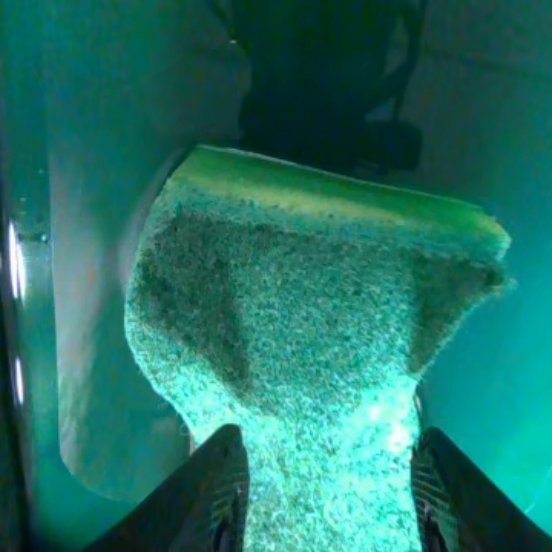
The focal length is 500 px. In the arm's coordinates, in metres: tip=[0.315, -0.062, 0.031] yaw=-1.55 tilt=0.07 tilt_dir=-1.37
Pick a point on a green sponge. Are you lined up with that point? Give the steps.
Green sponge: at (315, 273)
Spot straight below the gripper: (323, 422)
Gap right in the image ~ -0.001 m
Gap up in the image ~ 0.032 m
Image right, in the arm's axes = (cos(yaw), sin(yaw)) = (cos(-1.55), sin(-1.55)) = (0.021, -1.000)
Image up, in the arm's axes = (-sin(yaw), cos(yaw)) = (1.000, 0.021)
Move = gap right * image right + gap up * image up = -0.001 * (0.021, -1.000) + 0.032 * (1.000, 0.021) = (0.032, 0.002) m
Target = tip + move = (0.315, -0.062) + (0.032, 0.002) = (0.347, -0.060) m
Distance to move = sqrt(0.032**2 + 0.002**2) = 0.032 m
Lined up (within 0.02 m)? 0.032 >= 0.02, so no
